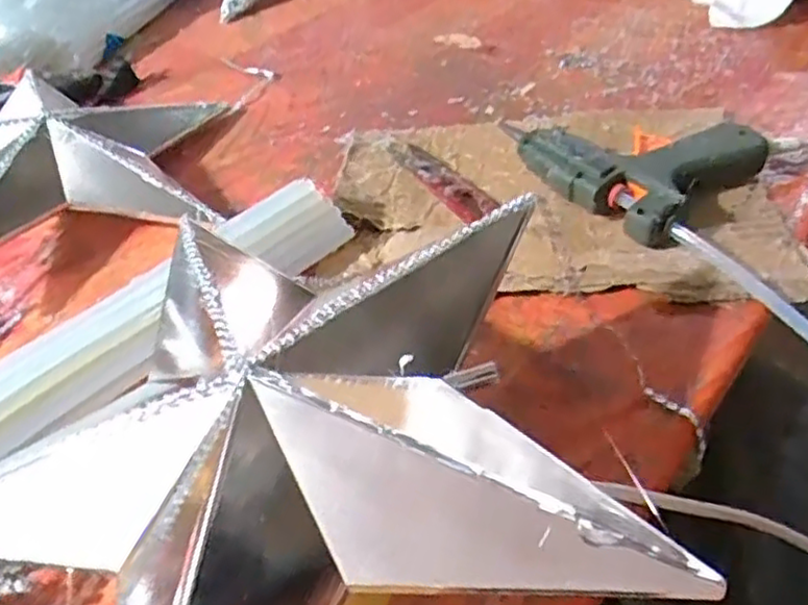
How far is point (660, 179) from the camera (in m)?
0.42
